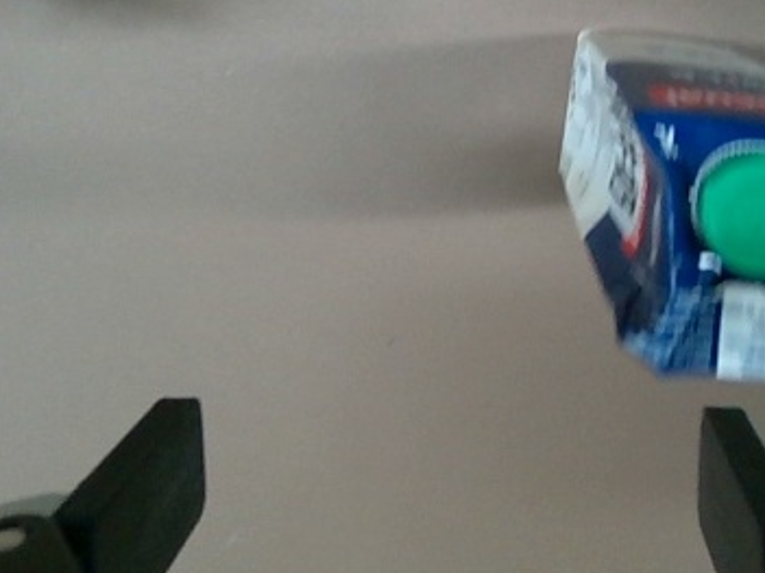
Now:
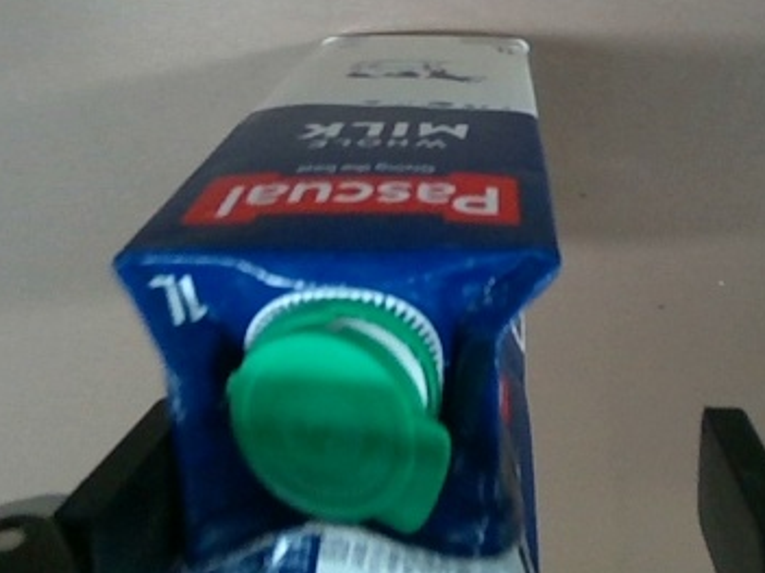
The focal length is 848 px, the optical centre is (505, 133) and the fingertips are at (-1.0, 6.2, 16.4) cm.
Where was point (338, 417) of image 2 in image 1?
out of view
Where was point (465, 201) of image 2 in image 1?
out of view
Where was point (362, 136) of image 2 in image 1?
[716, 83]
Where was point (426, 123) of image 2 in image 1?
[744, 78]
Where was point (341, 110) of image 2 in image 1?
[682, 65]
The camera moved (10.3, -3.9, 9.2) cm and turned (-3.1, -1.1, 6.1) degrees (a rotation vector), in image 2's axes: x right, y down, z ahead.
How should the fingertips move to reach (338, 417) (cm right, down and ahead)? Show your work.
In image 1: out of view, so can't triangulate
Estimated depth: about 12.8 cm
Right of the camera = (x - centre x) * depth / focal length = (338 - 505) * 12.8 / 848 = -2.5 cm
Down from the camera = (y - centre y) * depth / focal length = (417 - 133) * 12.8 / 848 = 4.3 cm
From the fingertips = (right, down, depth) - fingertips = (-2.5, 4.3, 12.8) - (-1.0, 6.2, 16.4) = (-1.5, -1.9, -3.6) cm
Between the fingers? no
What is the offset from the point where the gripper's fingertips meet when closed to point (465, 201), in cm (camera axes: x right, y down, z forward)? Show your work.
In image 1: out of view, so can't triangulate
Estimated depth: about 15.7 cm
Right of the camera = (x - centre x) * depth / focal length = (465 - 505) * 15.7 / 848 = -0.7 cm
Down from the camera = (y - centre y) * depth / focal length = (201 - 133) * 15.7 / 848 = 1.3 cm
From the fingertips = (right, down, depth) - fingertips = (-0.7, 1.3, 15.7) - (-1.0, 6.2, 16.4) = (0.3, -4.9, -0.7) cm
Between the fingers? no
